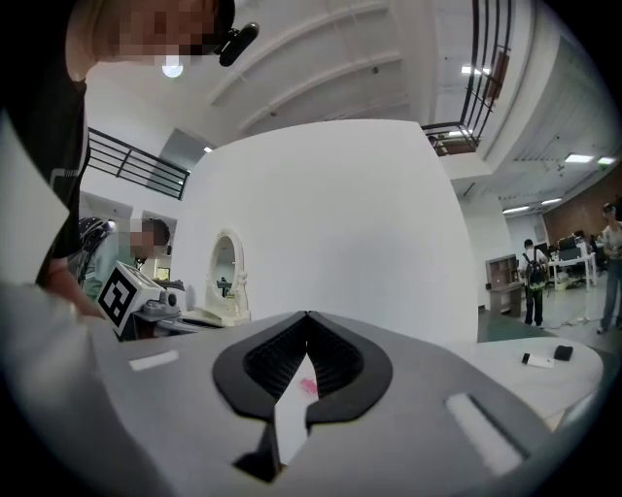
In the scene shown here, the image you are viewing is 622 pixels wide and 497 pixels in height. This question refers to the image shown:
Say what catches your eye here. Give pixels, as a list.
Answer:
- ceiling lamp [173,69]

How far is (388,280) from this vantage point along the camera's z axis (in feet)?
2.067

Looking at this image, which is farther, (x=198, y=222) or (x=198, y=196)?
(x=198, y=196)

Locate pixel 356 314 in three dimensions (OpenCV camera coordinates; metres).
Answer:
(0.224, 0.343, 0.663)

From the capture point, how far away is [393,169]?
0.702 m

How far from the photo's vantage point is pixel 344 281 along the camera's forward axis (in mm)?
724

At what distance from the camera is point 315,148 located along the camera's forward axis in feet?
3.231

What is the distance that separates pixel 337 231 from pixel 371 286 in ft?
1.107

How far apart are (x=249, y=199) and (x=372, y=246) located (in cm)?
107.9

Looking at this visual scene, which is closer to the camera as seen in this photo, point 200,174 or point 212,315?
point 212,315

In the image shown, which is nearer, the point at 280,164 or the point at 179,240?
the point at 280,164

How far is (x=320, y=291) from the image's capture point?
2.532 feet

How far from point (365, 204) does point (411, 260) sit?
367 millimetres

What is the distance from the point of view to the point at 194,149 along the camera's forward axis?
3895mm

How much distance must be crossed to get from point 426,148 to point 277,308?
4.357 ft

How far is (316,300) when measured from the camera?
772mm

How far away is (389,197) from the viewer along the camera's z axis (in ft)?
2.272

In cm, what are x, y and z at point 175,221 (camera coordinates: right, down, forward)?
(-285.0, -49.4, 244.0)
